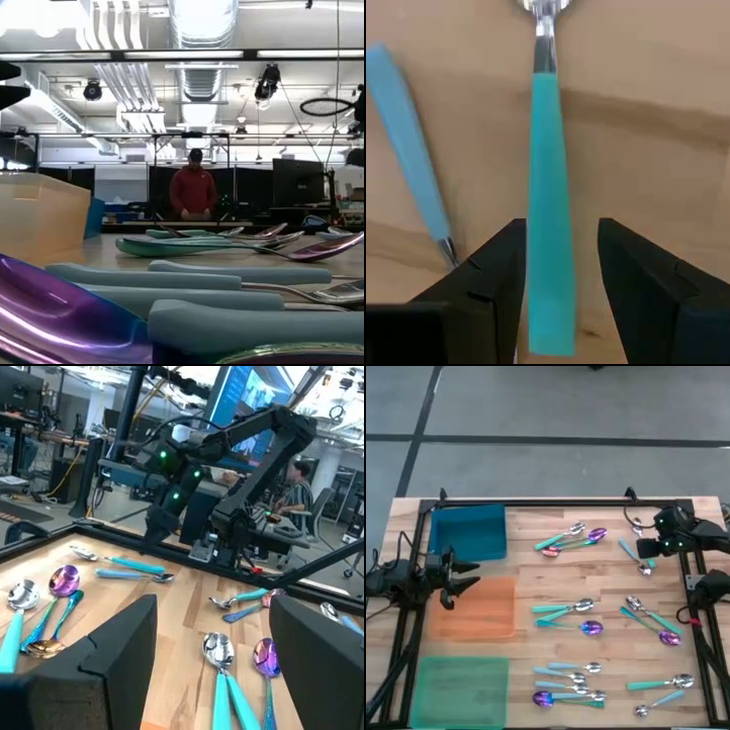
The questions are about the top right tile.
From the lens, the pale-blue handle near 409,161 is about 14 cm away.
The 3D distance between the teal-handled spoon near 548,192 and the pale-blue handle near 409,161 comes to 6 cm.
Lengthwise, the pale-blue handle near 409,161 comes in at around 9 cm.
